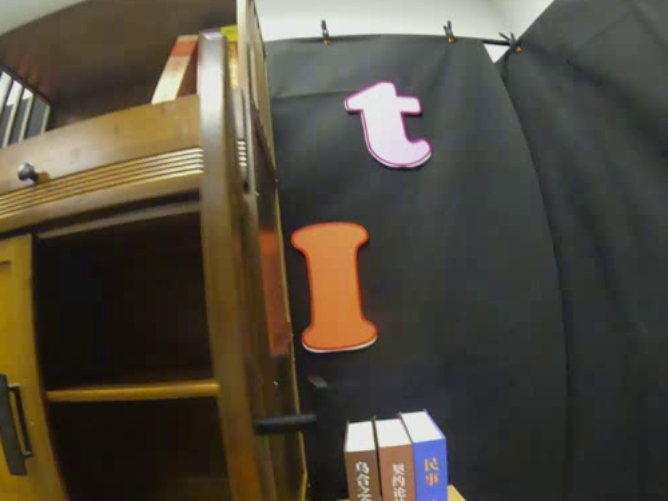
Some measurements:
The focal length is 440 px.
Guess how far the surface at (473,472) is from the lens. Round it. 83 cm
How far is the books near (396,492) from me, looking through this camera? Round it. 43 cm
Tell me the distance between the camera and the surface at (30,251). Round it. 44 cm
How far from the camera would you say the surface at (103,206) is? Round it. 45 cm
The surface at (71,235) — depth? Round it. 47 cm
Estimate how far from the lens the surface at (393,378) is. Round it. 89 cm
